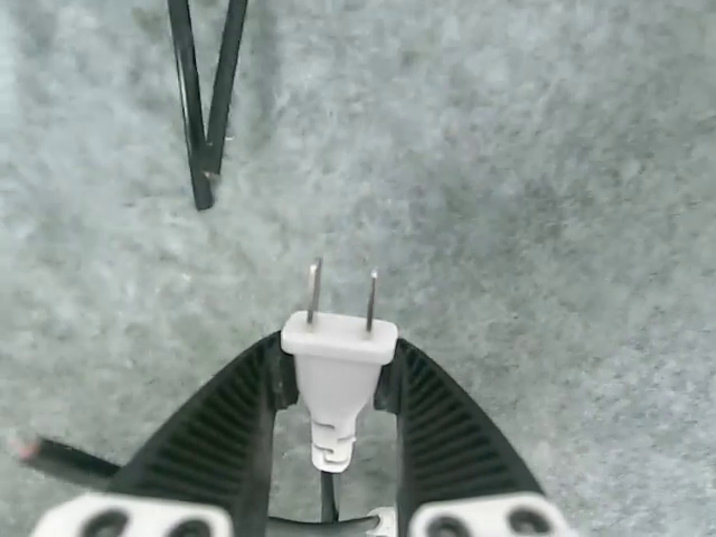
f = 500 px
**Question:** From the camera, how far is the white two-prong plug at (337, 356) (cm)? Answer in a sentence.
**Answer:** The camera is separated from the white two-prong plug at (337, 356) by 11.9 cm.

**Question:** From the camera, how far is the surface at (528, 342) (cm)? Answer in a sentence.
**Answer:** The camera is separated from the surface at (528, 342) by 19.2 cm.

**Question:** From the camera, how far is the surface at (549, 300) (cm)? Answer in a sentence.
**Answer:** The camera is separated from the surface at (549, 300) by 18.6 cm.

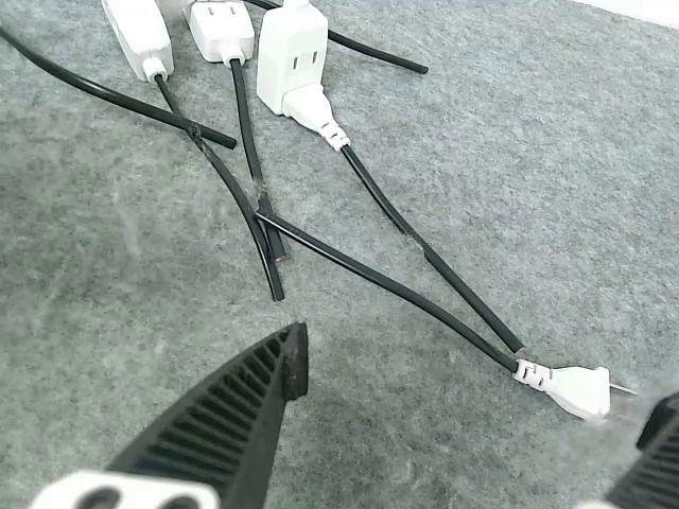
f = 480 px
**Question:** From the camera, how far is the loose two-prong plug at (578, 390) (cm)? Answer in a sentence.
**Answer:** The camera is separated from the loose two-prong plug at (578, 390) by 20.2 cm.

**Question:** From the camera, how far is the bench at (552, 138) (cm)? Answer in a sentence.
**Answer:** The camera is separated from the bench at (552, 138) by 29.9 cm.

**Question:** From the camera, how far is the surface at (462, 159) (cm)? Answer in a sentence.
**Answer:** The camera is separated from the surface at (462, 159) by 27.0 cm.

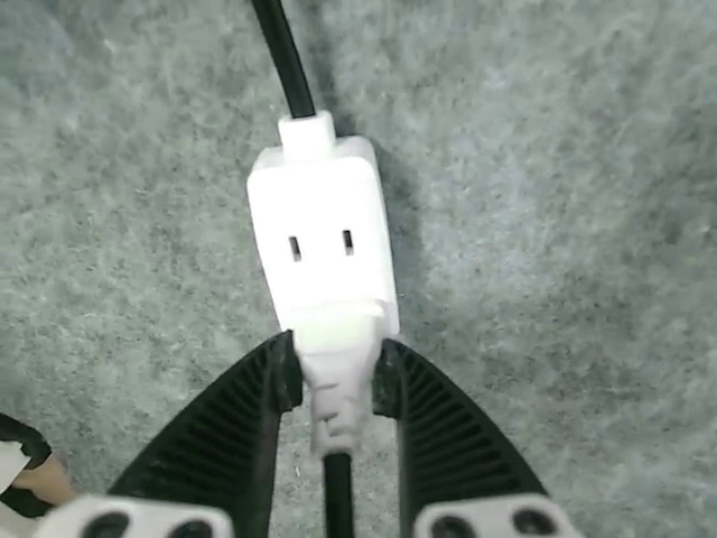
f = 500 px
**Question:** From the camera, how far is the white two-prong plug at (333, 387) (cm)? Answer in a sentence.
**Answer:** The camera is separated from the white two-prong plug at (333, 387) by 11.6 cm.

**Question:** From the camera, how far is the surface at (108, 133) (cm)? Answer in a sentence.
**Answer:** The camera is separated from the surface at (108, 133) by 11.2 cm.

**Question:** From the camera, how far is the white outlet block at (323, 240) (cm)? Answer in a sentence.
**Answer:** The camera is separated from the white outlet block at (323, 240) by 10.2 cm.

